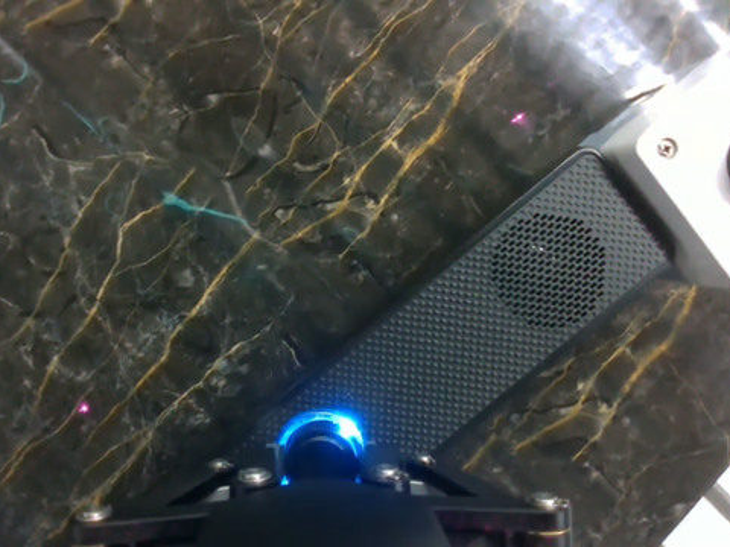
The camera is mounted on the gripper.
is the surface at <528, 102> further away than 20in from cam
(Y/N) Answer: N
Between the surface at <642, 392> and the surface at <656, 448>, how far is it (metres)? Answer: 0.028m
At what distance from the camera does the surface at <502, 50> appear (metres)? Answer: 0.314m
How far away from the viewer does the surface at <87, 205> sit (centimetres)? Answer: 30.1cm
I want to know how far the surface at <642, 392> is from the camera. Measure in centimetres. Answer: 33.0cm
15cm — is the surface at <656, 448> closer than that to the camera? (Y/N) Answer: N
